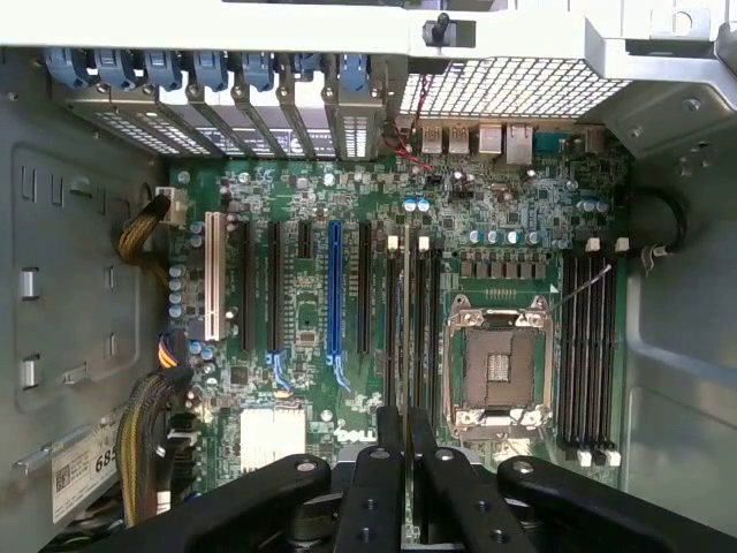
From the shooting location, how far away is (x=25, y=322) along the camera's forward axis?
191mm

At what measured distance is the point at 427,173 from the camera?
0.316 meters

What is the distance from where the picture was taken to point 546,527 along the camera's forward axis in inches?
3.71

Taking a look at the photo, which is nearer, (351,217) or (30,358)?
(30,358)

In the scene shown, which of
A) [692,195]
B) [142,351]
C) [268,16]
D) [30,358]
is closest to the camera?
[268,16]

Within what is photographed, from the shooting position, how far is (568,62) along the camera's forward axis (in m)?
0.199

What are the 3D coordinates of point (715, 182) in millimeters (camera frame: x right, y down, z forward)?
(188, -54, 242)

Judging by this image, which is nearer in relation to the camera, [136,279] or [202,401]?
[136,279]

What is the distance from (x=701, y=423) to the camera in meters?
0.250

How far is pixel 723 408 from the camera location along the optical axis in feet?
0.766

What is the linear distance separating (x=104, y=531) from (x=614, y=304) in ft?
1.184

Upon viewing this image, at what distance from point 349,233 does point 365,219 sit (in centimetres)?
1.5

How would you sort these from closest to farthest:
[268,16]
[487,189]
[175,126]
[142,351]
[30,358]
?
[268,16]
[30,358]
[175,126]
[142,351]
[487,189]

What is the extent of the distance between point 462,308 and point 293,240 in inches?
5.02

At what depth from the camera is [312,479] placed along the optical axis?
95mm

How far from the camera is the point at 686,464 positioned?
0.260 m

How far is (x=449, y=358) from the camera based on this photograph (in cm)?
31.7

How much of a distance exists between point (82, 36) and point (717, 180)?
0.304 meters

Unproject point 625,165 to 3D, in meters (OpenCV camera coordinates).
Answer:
(0.183, -0.083, 0.319)

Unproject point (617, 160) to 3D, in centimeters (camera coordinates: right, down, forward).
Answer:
(17.7, -8.6, 31.9)

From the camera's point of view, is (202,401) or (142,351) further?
(202,401)

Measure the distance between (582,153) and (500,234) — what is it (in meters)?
0.076

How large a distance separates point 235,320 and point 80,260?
111 millimetres
